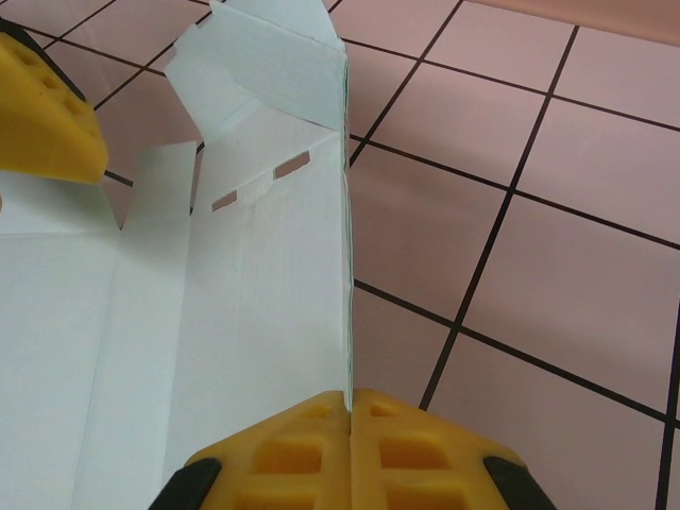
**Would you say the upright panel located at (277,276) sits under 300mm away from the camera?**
Yes

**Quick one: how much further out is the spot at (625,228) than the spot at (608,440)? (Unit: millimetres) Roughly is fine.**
57mm

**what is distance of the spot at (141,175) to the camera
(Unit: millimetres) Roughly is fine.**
248mm

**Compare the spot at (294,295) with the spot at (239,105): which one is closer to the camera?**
The spot at (294,295)

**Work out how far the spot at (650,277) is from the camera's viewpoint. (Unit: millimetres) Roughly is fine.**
222mm

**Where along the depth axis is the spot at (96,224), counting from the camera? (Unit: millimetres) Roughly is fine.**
226mm

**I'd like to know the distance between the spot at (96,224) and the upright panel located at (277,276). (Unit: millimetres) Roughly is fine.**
138mm

